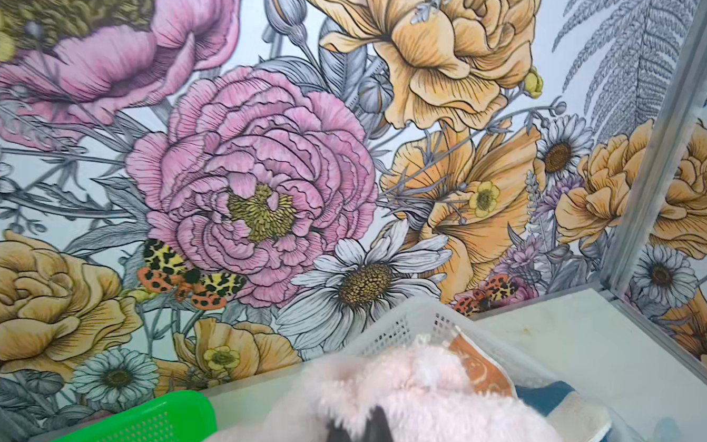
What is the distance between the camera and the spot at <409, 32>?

Around 47.1 centimetres

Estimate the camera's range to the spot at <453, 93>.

Around 52.2 centimetres

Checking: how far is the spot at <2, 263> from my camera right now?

Around 47.9 centimetres

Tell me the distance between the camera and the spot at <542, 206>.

Around 66.1 centimetres

